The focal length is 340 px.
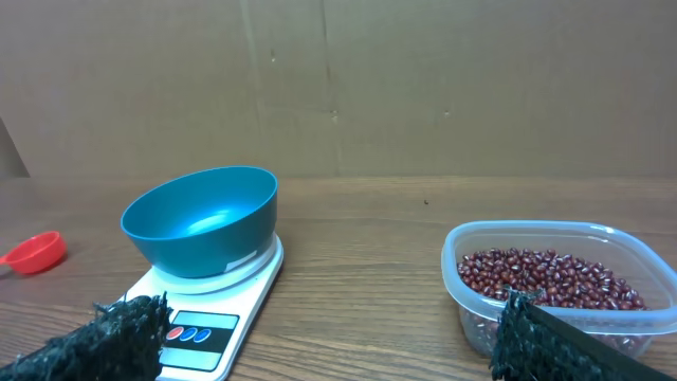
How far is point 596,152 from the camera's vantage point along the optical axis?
533mm

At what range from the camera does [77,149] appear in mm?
782

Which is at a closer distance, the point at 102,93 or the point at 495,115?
the point at 495,115

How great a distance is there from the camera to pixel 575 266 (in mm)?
301

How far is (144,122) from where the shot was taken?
70.8cm

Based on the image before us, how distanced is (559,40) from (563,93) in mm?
77

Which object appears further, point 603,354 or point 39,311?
point 39,311

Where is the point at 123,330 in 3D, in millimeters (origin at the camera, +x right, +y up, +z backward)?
(-47, -32, -76)

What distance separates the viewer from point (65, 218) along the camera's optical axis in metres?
0.614

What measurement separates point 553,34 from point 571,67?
0.055 m

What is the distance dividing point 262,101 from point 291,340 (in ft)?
1.455

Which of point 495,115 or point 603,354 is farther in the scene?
point 495,115

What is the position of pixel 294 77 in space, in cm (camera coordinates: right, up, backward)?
(-7.2, 19.4, -59.9)

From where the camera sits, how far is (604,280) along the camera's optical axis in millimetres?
284

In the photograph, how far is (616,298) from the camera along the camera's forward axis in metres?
0.267

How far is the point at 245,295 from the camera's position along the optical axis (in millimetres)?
345

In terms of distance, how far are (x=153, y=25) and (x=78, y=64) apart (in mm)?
206

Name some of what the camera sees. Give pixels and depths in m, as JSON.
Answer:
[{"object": "bowl", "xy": [202, 221], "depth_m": 0.443}, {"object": "scale", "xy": [208, 313], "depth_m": 0.329}, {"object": "beans", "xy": [545, 277], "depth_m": 0.297}]
